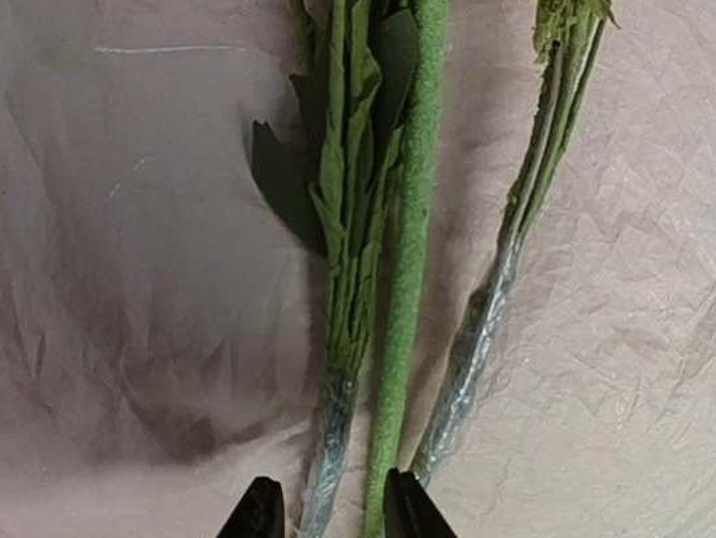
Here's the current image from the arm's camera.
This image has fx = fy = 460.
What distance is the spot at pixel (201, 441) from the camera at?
4.0 inches
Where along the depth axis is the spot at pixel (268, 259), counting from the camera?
3.6 inches
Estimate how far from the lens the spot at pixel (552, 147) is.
3.7 inches
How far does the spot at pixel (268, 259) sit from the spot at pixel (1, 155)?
2.4 inches
